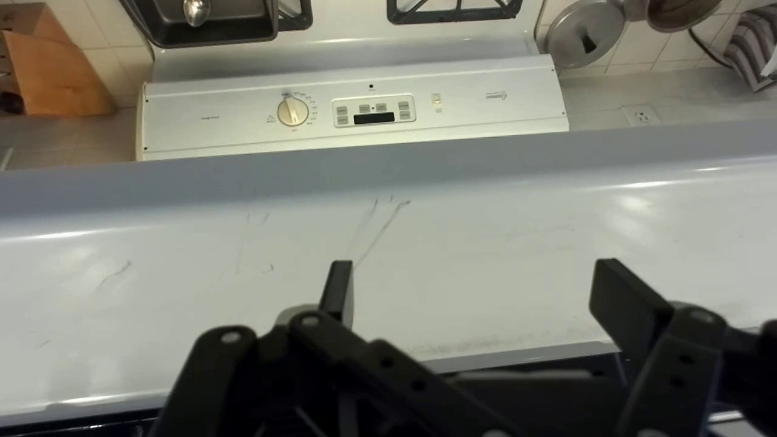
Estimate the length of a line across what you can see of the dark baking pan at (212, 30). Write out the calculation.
True size ≈ 23.3 cm
Opposite edges: (136, 24), (278, 24)
Size in the image = 278 - 136 = 142 px
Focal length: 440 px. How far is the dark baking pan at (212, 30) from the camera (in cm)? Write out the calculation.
Depth = focal length * true size / size in the image = 440 * 23.3 / 142 = 72.2 cm
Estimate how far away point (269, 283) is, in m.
0.266
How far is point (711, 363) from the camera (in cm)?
9.0
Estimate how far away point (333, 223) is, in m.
0.241
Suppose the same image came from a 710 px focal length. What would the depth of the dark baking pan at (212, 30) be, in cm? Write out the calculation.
Depth = focal length * true size / size in the image = 710 * 23.3 / 142 = 116.5 cm
